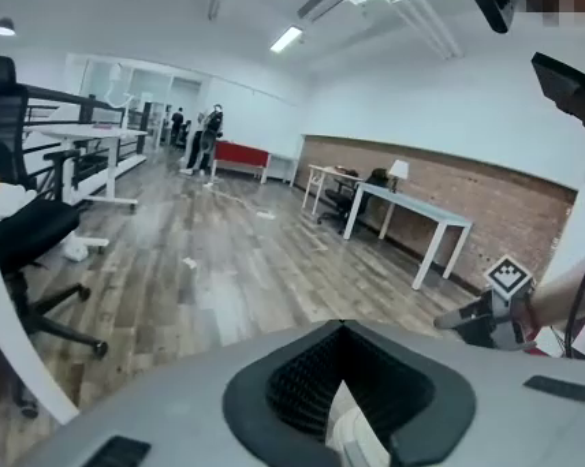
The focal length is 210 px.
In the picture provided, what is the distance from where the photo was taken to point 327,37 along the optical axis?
8.816 ft

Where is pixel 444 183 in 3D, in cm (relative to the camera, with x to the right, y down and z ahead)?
(183.4, -60.6, 203.4)

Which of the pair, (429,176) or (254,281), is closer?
(254,281)

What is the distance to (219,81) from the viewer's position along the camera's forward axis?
3994 mm

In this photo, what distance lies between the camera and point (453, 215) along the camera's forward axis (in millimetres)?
1809

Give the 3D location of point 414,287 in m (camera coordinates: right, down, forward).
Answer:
(1.117, 0.528, 1.684)

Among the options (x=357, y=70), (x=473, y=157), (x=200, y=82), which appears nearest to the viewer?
(x=473, y=157)

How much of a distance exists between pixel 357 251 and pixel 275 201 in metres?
1.797

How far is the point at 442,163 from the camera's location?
80.65 inches

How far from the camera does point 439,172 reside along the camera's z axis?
2.094m

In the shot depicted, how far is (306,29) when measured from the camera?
2.606 metres

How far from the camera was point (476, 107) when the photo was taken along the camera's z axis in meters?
1.500

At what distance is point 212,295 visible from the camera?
1.206 m

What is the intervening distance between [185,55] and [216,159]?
2440 millimetres

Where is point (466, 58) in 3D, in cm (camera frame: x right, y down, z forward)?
(204.0, -221.5, 145.6)

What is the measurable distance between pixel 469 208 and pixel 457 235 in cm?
35.3

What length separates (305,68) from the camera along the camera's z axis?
445.9cm

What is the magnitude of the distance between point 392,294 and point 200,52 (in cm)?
563.0

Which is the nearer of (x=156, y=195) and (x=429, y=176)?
(x=429, y=176)

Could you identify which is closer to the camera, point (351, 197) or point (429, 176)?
point (429, 176)

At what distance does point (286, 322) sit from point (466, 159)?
2.505 metres

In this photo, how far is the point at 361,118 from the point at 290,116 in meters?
2.388

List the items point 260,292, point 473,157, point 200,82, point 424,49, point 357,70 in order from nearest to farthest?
point 260,292 < point 473,157 < point 424,49 < point 357,70 < point 200,82
